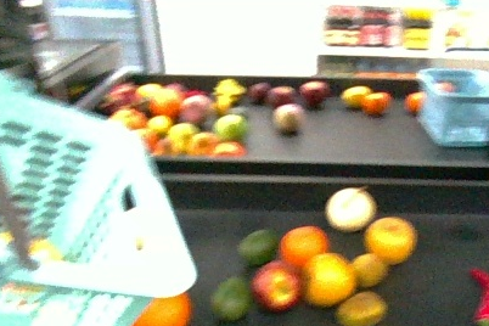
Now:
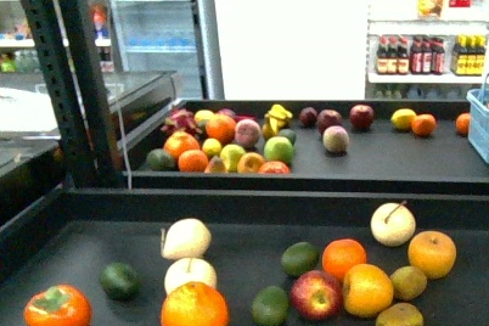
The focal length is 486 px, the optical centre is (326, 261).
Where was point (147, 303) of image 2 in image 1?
hidden
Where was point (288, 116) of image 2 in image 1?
[239, 92]
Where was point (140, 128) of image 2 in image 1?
[79, 104]
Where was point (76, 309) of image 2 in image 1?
hidden
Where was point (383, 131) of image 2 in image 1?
[335, 109]
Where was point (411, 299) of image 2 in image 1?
[371, 287]
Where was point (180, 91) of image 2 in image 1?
[120, 61]
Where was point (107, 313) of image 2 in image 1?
hidden
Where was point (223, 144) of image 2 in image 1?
[172, 122]
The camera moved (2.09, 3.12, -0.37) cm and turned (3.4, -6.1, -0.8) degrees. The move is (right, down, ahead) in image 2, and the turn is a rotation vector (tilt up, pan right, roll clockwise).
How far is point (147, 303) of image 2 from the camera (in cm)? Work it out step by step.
Match in image 1: hidden, so can't triangulate
Estimated depth ≈ 81.7 cm
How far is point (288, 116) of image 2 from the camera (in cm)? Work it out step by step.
Match in image 1: (239, 92)
Lens distortion: small
Without the rotation = (239, 92) rotated by (-3.4, 6.1, 0.8) degrees = (295, 125)
Parallax in y = 125 - 116 = 9 px, too small to triangulate
Estimated depth ≈ 167.3 cm
